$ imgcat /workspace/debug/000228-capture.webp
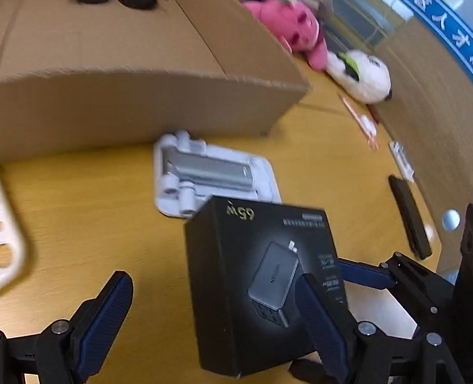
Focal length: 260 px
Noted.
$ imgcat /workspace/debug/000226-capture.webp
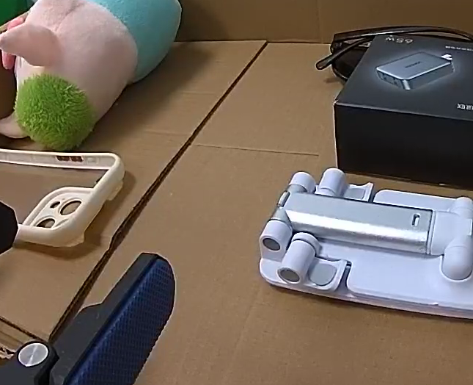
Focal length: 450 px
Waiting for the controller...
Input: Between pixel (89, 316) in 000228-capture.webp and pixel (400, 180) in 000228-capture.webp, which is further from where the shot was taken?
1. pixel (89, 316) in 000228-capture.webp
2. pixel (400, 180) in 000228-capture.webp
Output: 2
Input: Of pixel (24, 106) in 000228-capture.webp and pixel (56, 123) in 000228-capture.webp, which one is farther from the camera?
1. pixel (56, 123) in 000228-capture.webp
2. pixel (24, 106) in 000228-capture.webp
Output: 1
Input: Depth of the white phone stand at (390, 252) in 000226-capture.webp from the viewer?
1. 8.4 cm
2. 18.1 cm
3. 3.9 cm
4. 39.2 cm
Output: 2
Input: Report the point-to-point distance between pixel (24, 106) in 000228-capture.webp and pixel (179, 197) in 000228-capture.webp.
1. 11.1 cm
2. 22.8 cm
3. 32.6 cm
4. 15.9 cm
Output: 1
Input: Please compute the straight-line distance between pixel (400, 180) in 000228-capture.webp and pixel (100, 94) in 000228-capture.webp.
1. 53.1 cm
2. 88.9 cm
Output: 1
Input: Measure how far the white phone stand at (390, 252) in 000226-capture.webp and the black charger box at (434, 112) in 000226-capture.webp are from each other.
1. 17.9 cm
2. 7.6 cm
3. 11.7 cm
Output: 2
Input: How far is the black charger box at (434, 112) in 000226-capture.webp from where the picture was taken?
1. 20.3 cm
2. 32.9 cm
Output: 1
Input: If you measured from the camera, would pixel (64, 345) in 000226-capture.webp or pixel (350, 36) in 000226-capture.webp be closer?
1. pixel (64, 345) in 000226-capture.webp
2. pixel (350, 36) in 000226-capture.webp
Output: 1
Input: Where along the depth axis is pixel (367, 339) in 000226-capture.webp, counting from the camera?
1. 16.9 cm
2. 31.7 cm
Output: 1
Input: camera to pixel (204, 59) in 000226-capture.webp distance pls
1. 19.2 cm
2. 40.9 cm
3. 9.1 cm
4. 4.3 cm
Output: 2
